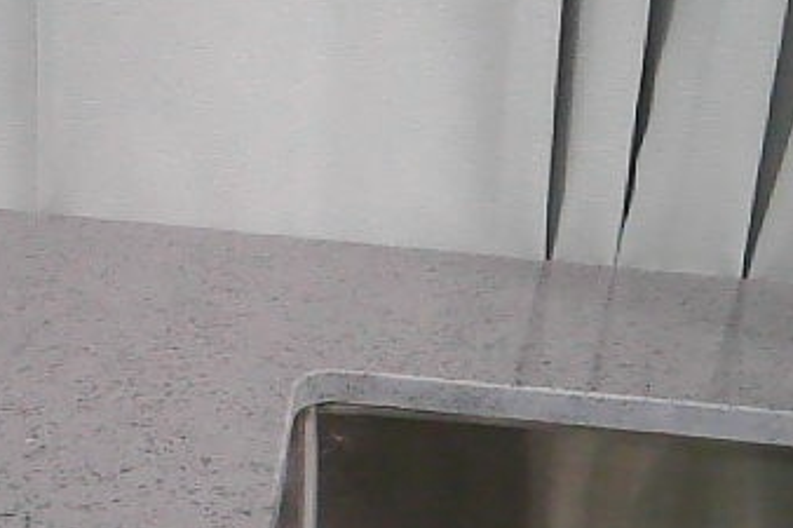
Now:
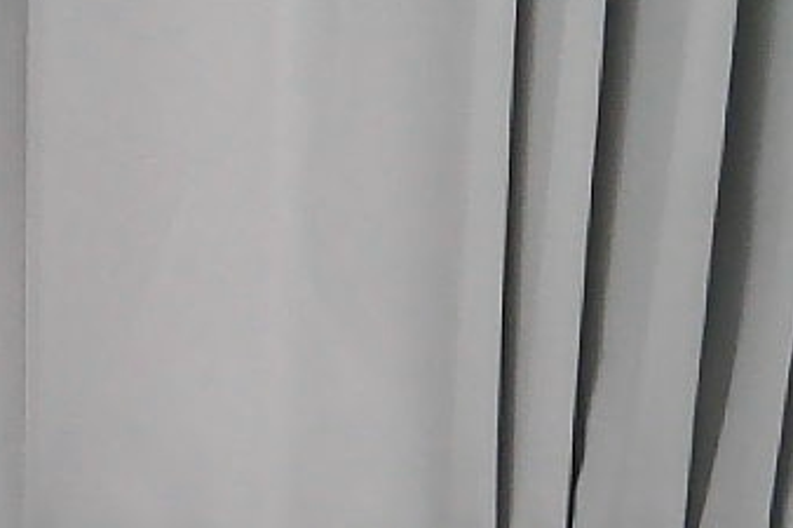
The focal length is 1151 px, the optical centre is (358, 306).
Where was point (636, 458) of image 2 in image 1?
[706, 122]
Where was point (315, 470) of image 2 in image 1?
[352, 134]
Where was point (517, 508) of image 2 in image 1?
[571, 177]
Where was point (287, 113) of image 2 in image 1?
out of view
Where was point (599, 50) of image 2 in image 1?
out of view
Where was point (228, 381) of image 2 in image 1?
[257, 28]
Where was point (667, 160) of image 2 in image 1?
out of view
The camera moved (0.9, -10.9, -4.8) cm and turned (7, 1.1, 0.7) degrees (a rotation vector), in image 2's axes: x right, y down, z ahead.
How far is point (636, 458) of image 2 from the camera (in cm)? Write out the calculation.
In image 1: (706, 122)
Lens distortion: small
Without the rotation = (706, 122) rotated by (-7, -1.1, -0.7) degrees = (677, 261)
Shift in y = 261 - 458 = -197 px
Pixels from centre = 261 - 306 = -45 px
Depth = (focal length * move down - pixels from centre * move ahead) / shift = (1151 * (-10.9) - (-45) * (-4.8)) / (-197) = (-12545.9 - 216) / (-197) = -12761.9 / (-197) = 64.8 cm
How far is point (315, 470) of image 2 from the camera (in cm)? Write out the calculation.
In image 1: (352, 134)
Lens distortion: small
Without the rotation = (352, 134) rotated by (-7, -1.1, -0.7) degrees = (329, 276)
Shift in y = 276 - 470 = -194 px
Pixels from centre = 276 - 306 = -30 px
Depth = (focal length * move down - pixels from centre * move ahead) / shift = (1151 * (-10.9) - (-30) * (-4.8)) / (-194) = (-12545.9 - 144) / (-194) = -12689.9 / (-194) = 65.4 cm
